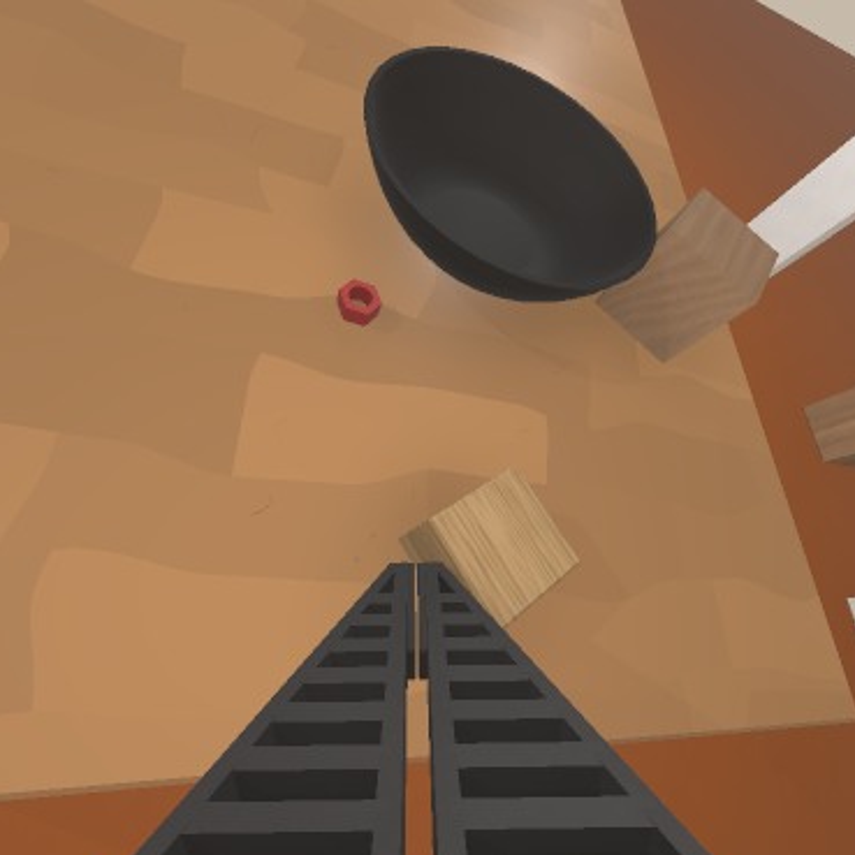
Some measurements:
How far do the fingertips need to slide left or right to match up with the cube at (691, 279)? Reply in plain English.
Seen from the wrist camera, the cube at (691, 279) is offset from the fingertips by 0.131 meters to the right.
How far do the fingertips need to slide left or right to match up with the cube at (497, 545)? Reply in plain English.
Seen from the wrist camera, the cube at (497, 545) is offset from the fingertips by 0.024 meters to the right.
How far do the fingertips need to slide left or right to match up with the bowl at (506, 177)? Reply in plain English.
Seen from the wrist camera, the bowl at (506, 177) is offset from the fingertips by 0.052 meters to the right.
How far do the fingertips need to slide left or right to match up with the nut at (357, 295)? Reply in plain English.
Seen from the wrist camera, the nut at (357, 295) is offset from the fingertips by 0.025 meters to the left.
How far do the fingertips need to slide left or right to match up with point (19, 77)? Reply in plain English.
Seen from the wrist camera, point (19, 77) is offset from the fingertips by 0.163 meters to the left.
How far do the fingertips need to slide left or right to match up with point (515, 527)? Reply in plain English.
Seen from the wrist camera, point (515, 527) is offset from the fingertips by 0.030 meters to the right.
